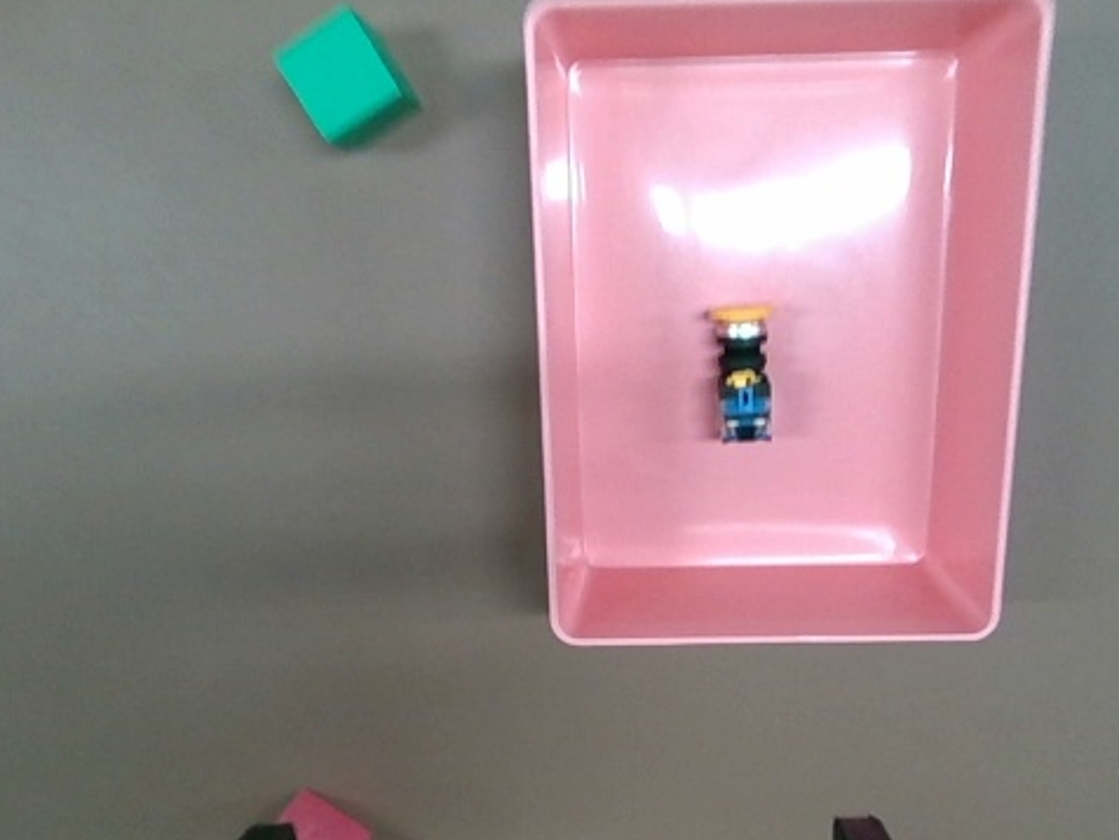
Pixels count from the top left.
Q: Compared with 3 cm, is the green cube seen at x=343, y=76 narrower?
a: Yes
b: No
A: b
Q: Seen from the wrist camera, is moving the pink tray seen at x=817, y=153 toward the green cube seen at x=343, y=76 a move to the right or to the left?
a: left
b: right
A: a
